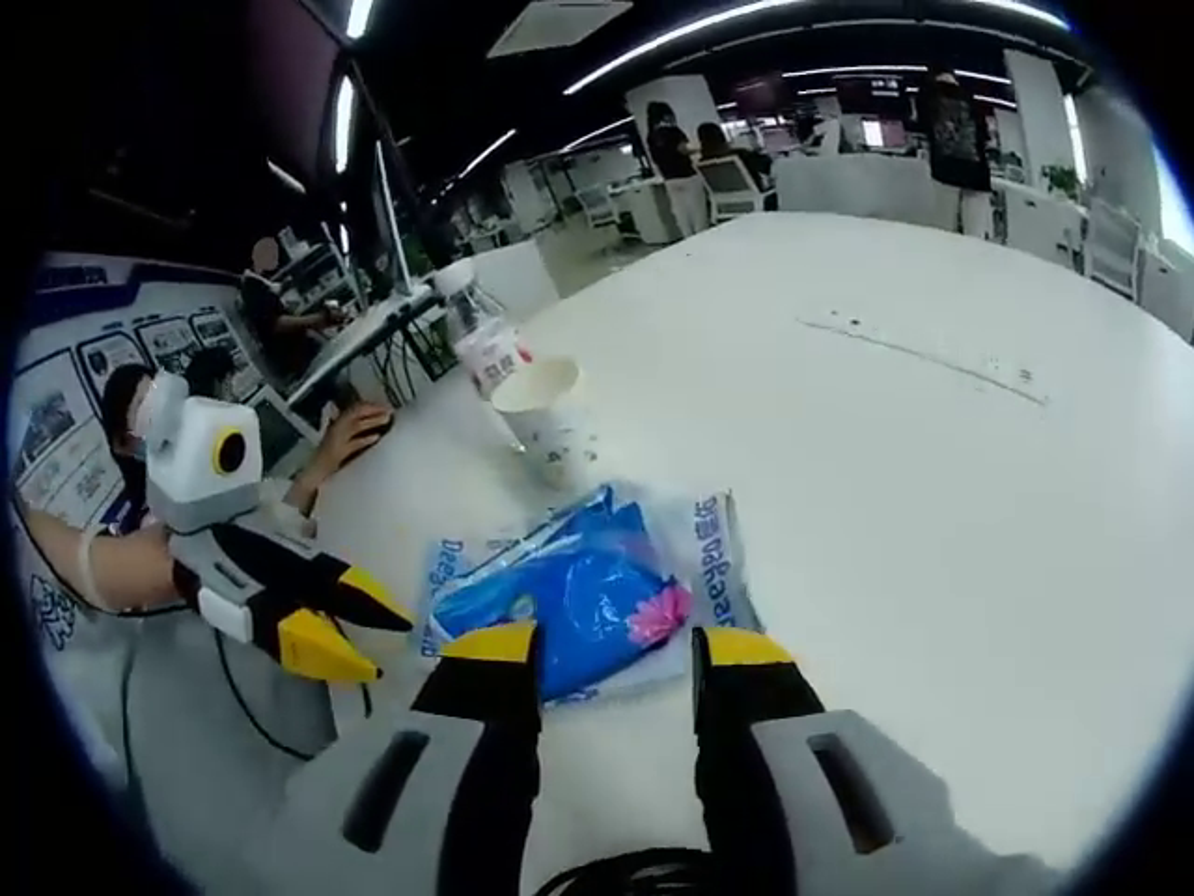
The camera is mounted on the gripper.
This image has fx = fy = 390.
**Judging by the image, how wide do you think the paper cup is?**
approx. 5.1 centimetres

